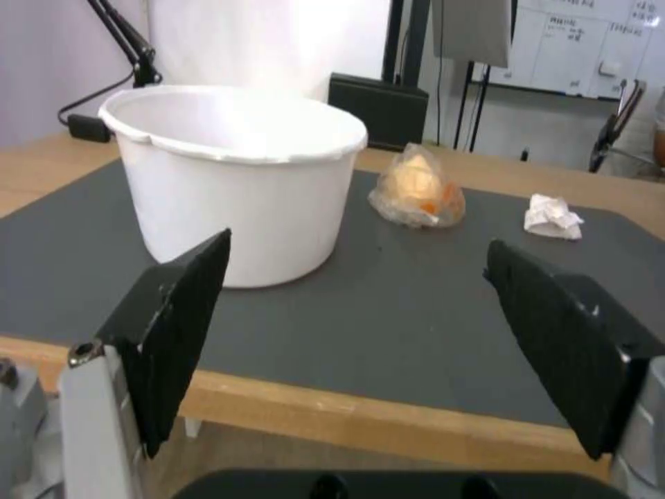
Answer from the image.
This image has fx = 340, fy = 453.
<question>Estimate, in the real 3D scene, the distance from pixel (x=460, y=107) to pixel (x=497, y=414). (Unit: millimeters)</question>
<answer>The real-world distance between pixel (x=460, y=107) and pixel (x=497, y=414) is approximately 2730 mm.</answer>
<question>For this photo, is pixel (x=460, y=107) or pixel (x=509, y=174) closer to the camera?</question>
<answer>In this photo, of pixel (x=460, y=107) and pixel (x=509, y=174), the one closer to the camera is pixel (x=509, y=174).</answer>
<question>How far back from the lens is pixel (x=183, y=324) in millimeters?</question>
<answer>Looking through the camera, pixel (x=183, y=324) is about 94 mm away.</answer>
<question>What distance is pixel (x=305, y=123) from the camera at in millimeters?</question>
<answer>Relative to the camera, pixel (x=305, y=123) sits at a depth of 393 mm.</answer>
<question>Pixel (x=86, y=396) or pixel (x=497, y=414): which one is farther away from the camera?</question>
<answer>Measured from the camera, the farther of pixel (x=86, y=396) and pixel (x=497, y=414) is pixel (x=497, y=414).</answer>
